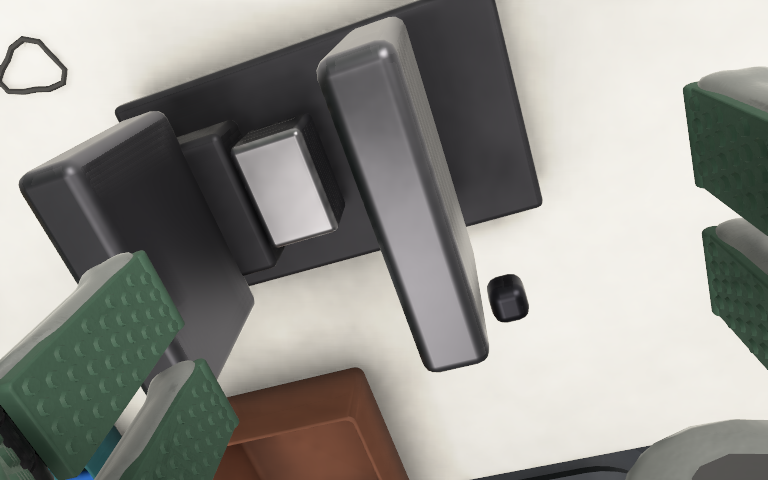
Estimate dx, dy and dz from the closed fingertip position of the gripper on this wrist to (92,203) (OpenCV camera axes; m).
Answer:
(-0.120, -0.022, 0.097)

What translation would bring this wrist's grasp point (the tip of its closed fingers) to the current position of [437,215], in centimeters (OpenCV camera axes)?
(1.0, -1.7, 7.9)

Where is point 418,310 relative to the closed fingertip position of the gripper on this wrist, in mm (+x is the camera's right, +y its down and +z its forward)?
(4, 18, 95)

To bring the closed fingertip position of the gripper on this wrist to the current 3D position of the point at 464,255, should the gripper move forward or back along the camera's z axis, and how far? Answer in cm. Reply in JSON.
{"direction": "forward", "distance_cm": 10.7}

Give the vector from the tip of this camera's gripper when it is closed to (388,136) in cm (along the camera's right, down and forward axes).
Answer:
(-0.8, -4.3, 6.7)

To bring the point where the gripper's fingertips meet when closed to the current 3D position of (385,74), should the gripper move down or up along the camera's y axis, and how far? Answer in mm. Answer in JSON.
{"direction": "up", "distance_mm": 61}

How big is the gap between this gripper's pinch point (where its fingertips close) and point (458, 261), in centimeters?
9.0

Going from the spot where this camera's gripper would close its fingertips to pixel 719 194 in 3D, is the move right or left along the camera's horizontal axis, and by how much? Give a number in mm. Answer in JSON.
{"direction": "right", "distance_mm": 51}

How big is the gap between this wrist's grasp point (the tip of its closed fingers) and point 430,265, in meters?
0.09

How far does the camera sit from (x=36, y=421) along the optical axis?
9.2cm

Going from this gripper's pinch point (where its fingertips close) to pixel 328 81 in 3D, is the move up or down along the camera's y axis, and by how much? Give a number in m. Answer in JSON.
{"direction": "up", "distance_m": 0.059}

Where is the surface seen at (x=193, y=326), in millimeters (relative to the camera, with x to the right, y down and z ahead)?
(-86, 39, 268)

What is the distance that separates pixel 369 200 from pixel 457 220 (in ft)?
0.19

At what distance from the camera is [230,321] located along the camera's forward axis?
0.30 meters

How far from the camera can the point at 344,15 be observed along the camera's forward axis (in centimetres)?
33.2

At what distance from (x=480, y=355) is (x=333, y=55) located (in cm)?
12.5

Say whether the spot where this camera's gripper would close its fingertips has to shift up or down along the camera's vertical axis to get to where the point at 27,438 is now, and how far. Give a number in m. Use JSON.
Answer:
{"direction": "down", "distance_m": 0.023}

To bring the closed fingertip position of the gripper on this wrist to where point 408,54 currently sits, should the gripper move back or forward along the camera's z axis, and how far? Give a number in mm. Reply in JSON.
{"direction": "forward", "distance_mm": 105}

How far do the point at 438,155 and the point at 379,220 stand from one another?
0.05 metres

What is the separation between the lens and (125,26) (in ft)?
1.12
